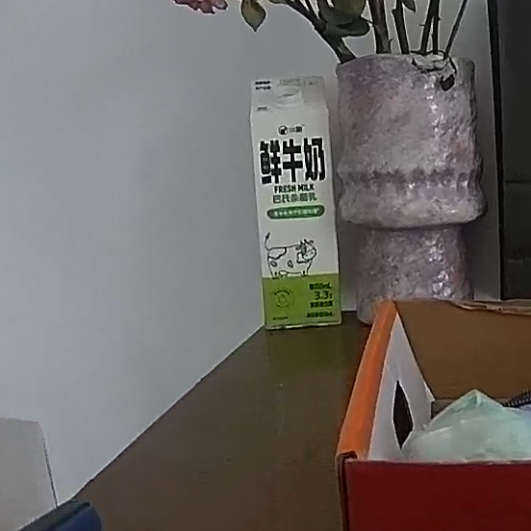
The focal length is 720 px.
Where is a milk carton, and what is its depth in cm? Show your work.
Position in the image: (290, 126)
Edge pixels: (257, 204), (334, 199)
Size in the image = √((334 − 257)² + (204 − 199)²) = 77 px
True size ≈ 7.0 cm
Distance from the camera = focal length × true size ÷ size in the image = 720 × 7.0 ÷ 77 = 65.5 cm
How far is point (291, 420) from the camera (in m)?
0.445
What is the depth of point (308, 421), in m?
0.443
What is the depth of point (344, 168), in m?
0.626
